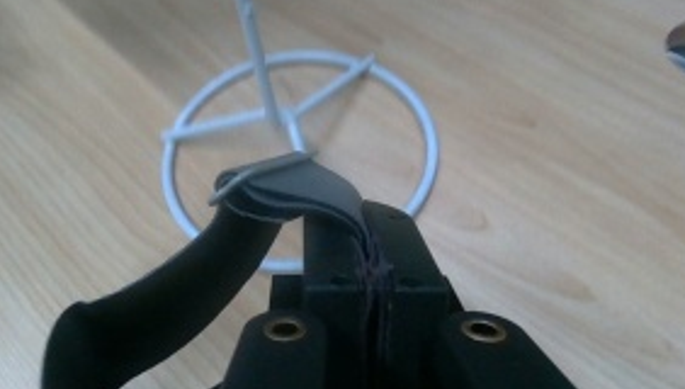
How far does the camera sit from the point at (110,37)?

328 mm.

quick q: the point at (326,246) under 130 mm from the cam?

Yes.

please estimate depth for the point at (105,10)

343 mm.

